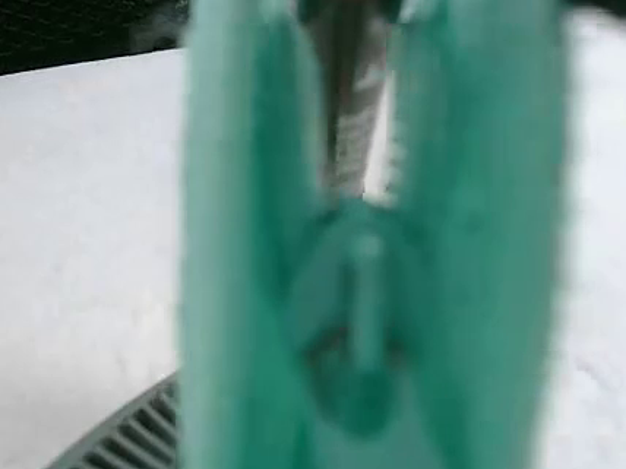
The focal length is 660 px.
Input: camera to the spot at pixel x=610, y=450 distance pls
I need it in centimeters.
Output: 26cm
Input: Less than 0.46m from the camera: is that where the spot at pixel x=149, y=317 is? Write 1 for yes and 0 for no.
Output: 1
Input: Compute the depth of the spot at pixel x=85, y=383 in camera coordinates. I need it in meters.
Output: 0.26m
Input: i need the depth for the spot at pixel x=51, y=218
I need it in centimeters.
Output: 32cm
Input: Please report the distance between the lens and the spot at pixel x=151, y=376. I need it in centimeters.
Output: 27cm
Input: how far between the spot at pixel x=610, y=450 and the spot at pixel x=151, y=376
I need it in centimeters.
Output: 18cm
